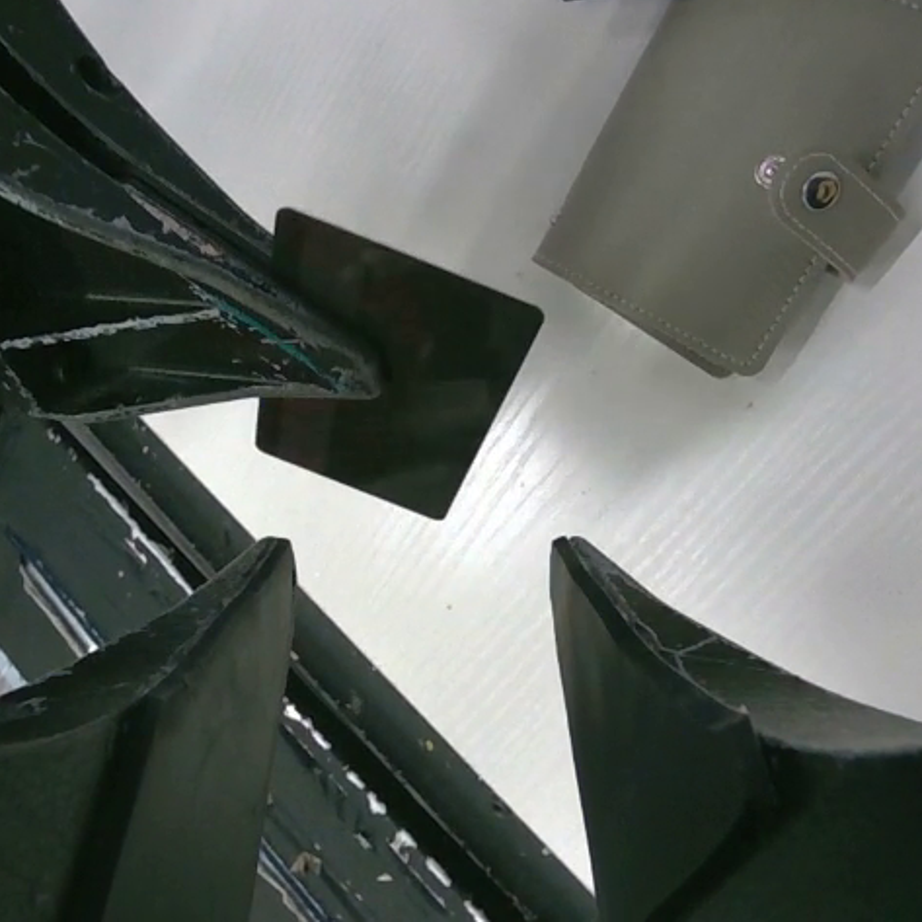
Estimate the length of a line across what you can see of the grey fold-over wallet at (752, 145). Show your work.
Real span ≈ 8.5 cm
Opposite edges: (629, 79), (895, 222)
Apparent span = sqrt((895 - 629)^2 + (222 - 79)^2) = 302 px
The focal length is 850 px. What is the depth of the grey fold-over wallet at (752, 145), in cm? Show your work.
Distance = focal length * real span / apparent span = 850 * 8.5 / 302 = 23.9 cm
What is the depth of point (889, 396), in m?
0.233
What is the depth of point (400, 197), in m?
0.303
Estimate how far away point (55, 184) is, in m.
0.149
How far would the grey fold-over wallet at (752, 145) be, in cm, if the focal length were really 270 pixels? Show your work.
Distance = focal length * real span / apparent span = 270 * 8.5 / 302 = 7.6 cm
